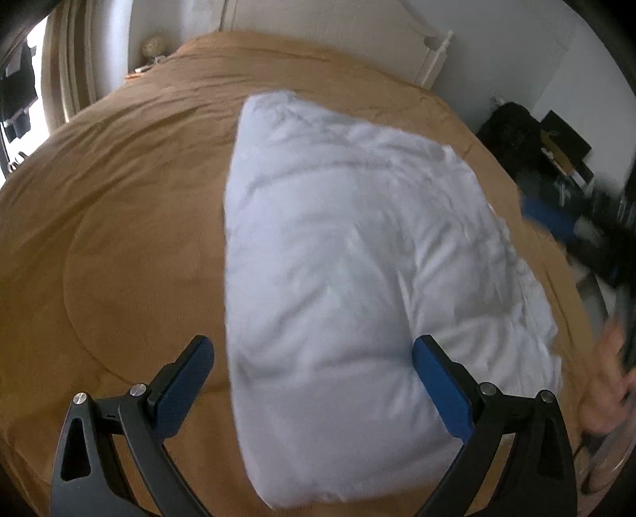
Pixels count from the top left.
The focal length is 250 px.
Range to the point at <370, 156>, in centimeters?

18 centimeters

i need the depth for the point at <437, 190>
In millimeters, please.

176 millimeters

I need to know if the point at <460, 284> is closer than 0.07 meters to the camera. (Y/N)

N

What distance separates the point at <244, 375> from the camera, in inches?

4 inches

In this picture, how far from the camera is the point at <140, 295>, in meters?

0.17 meters

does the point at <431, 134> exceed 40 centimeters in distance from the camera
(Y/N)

Y

